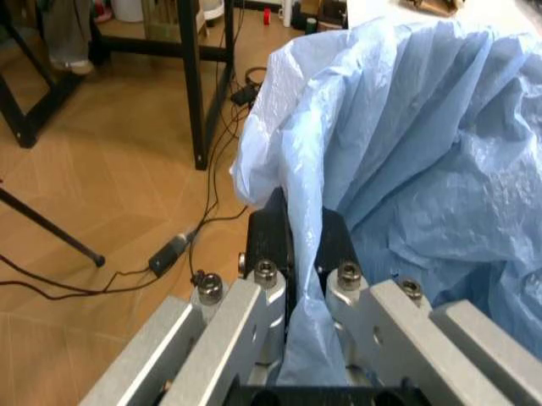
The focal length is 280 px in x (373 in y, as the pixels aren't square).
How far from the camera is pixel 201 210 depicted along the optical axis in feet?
3.900

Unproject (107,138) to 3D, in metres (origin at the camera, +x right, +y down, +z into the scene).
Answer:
(-0.847, -0.256, 1.420)

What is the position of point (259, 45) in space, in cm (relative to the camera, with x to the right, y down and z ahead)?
(-7.7, -93.4, 214.5)

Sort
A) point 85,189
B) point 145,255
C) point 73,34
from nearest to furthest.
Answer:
1. point 145,255
2. point 85,189
3. point 73,34

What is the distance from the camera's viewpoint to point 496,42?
141mm

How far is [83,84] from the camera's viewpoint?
1.694m

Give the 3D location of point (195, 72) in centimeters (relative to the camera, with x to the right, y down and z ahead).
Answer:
(-28.8, -38.4, 106.3)

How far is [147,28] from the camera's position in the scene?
191.1cm

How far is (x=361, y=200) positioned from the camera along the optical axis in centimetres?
18.0

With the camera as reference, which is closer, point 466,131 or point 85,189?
point 466,131

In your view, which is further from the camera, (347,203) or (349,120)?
(347,203)

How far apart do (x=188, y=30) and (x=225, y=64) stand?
2.628 feet

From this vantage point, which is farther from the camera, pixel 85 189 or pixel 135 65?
pixel 135 65

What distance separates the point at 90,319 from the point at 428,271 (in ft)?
3.413

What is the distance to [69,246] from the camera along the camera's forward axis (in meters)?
1.048

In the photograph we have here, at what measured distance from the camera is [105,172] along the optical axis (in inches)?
50.54

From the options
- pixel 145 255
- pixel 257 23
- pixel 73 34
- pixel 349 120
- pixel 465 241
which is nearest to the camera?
pixel 349 120

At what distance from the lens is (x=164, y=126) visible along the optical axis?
1.500 metres

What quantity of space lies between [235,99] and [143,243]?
87.6 cm

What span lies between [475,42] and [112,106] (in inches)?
71.02

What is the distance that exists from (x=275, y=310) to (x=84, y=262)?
1.168 metres

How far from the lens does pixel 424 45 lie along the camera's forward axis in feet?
0.455

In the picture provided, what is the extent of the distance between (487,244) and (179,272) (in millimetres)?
992
